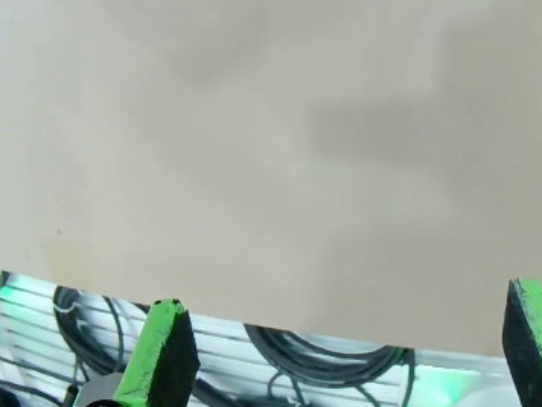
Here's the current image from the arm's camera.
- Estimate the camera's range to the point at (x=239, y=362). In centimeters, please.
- 60.3 centimeters
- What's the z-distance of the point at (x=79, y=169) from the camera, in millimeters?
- 365 millimeters
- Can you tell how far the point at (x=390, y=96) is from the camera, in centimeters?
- 26.6 centimeters
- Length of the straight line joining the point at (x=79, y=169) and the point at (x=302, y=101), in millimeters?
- 171 millimeters
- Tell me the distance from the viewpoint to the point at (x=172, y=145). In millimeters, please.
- 327 millimeters
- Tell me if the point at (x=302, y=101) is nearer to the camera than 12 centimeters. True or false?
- false
